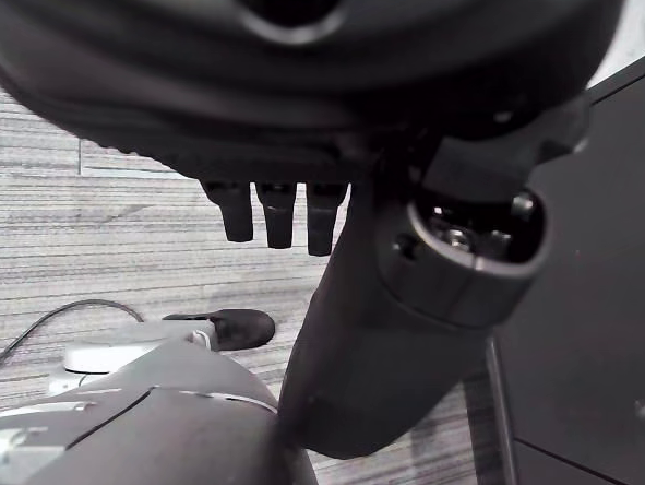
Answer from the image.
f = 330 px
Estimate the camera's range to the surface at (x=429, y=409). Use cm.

8.3

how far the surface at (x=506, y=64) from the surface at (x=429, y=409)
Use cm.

7.7

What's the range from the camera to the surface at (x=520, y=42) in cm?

4.1

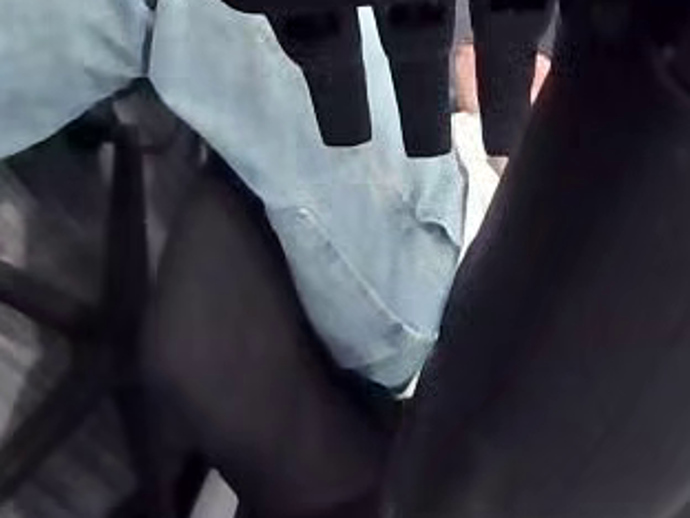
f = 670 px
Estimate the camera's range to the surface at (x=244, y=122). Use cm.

50.5

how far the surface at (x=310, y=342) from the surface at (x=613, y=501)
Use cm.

51.8

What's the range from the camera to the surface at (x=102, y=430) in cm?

102.2

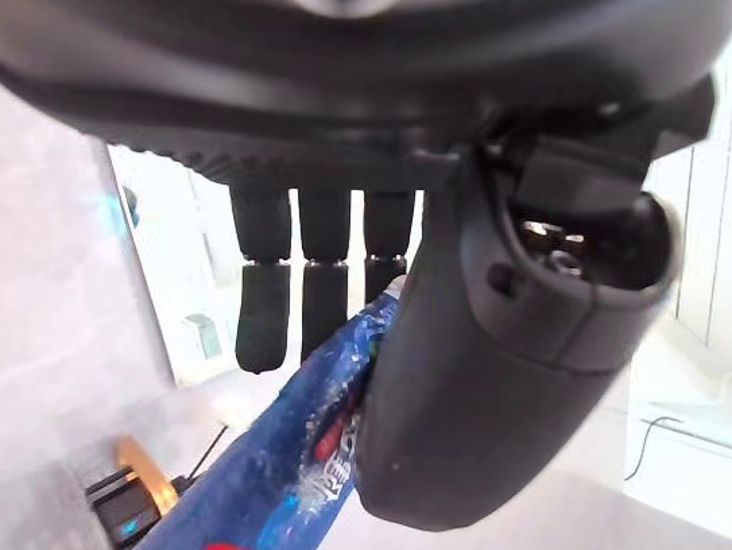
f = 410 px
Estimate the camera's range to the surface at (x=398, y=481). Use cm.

8.1

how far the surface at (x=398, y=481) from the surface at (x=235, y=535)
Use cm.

3.3

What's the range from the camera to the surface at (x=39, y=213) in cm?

32.4

